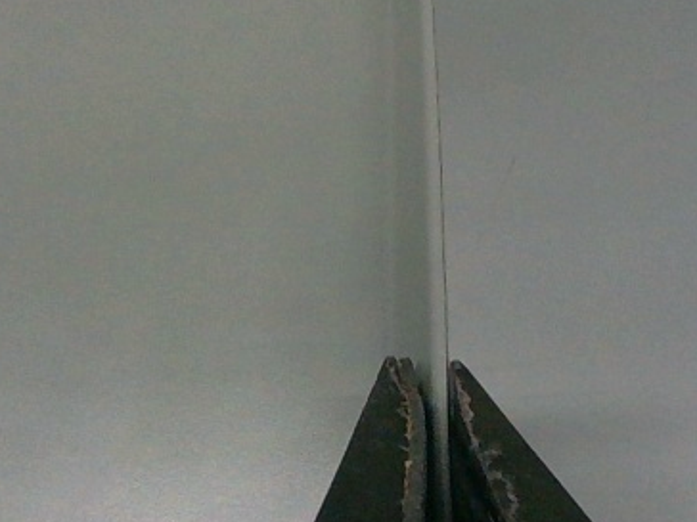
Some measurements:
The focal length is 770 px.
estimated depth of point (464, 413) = 8.6 cm
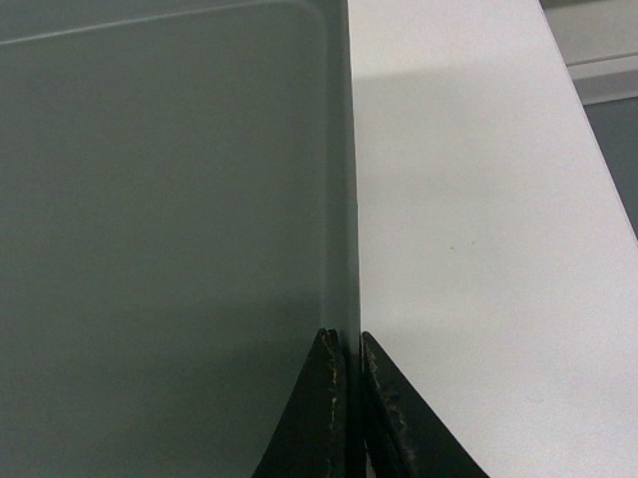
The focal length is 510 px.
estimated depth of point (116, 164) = 14.5 cm
